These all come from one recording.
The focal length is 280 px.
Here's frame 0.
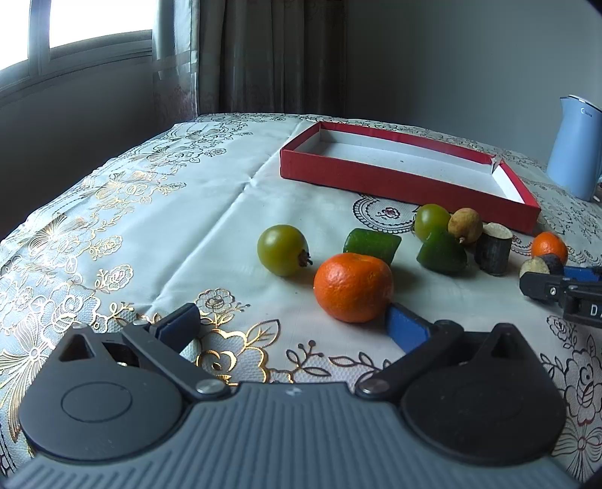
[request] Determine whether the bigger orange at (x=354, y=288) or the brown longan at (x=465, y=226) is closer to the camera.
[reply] The bigger orange
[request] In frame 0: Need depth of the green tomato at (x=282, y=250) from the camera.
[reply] 17.4 cm
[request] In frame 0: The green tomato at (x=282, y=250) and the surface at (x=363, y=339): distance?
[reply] 7.2 cm
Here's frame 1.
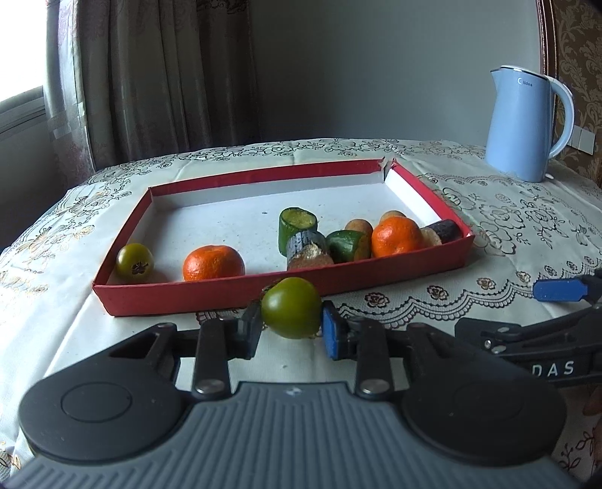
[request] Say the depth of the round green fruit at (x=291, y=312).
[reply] 13.4 cm
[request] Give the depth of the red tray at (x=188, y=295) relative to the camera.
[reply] 17.8 cm
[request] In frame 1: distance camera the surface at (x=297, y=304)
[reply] 13.5 cm
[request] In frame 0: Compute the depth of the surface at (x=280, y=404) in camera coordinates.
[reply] 5.4 cm
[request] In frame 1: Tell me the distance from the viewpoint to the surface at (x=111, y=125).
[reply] 58.5 cm
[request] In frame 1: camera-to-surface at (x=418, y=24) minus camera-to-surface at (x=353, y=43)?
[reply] -15.4 cm
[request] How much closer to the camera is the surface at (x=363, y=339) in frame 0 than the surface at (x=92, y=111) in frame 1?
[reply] 38.0 cm
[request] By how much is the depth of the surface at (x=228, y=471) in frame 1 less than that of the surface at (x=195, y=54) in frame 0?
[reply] 56.2 cm
